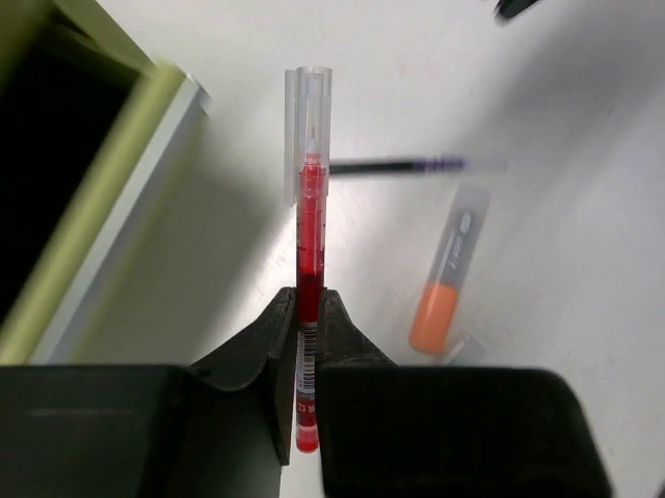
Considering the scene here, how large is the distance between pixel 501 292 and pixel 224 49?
10.87 inches

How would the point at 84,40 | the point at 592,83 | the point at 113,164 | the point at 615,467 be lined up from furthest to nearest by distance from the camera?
the point at 592,83
the point at 615,467
the point at 84,40
the point at 113,164

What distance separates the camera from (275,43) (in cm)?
31.3

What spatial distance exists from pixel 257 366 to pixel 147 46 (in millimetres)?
333

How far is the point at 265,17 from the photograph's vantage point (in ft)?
1.036

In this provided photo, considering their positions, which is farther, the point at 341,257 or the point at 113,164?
the point at 341,257

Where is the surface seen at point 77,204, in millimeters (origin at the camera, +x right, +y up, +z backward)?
(-100, 19, -163)

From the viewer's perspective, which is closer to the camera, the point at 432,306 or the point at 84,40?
the point at 84,40

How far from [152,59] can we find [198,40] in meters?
0.040

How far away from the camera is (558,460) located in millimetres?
29

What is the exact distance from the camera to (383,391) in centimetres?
3.2

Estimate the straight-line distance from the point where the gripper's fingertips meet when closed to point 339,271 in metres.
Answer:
0.145

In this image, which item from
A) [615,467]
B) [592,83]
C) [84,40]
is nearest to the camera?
[84,40]

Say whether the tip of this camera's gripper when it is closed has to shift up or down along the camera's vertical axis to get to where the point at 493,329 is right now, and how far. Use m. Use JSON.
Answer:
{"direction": "down", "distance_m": 0.036}

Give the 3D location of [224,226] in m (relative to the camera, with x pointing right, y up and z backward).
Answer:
(-0.074, 0.020, -0.304)

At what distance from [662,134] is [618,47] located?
7.0 cm

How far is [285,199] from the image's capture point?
30.2 cm

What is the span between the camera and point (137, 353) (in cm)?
30.1

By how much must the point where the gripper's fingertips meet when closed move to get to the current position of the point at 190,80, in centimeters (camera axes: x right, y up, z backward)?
(-5.1, 8.9, -2.0)

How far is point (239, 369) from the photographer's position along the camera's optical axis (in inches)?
2.99

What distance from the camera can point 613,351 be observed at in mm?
274

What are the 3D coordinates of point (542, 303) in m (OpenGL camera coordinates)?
(0.151, -0.035, -0.280)

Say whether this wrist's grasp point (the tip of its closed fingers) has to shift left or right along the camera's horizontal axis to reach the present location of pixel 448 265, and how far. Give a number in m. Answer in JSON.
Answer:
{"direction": "right", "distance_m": 0.089}

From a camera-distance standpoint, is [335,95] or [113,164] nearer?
[113,164]

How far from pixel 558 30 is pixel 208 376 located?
0.348 m

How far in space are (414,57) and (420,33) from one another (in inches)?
0.77

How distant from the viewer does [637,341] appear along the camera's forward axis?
0.273 metres
